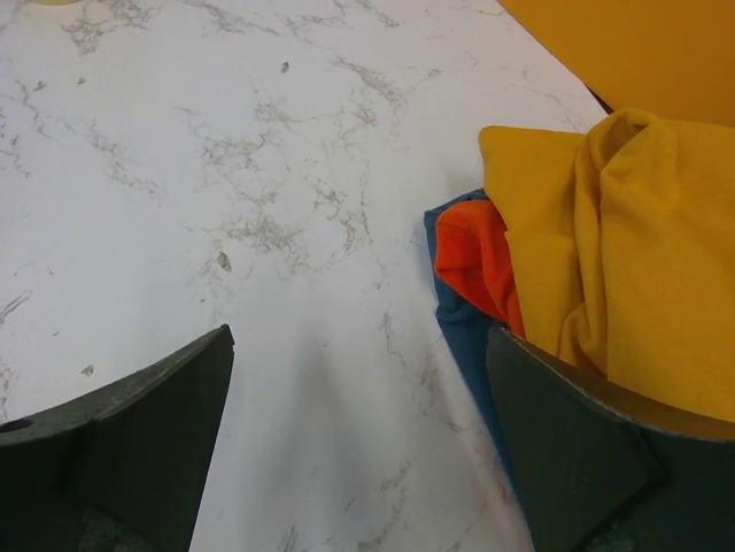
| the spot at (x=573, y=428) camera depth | 9.0cm |
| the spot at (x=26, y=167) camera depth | 26.8cm |
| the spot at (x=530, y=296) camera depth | 16.9cm |
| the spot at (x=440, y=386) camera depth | 20.9cm |
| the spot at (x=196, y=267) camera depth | 23.7cm |
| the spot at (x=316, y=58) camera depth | 34.1cm |
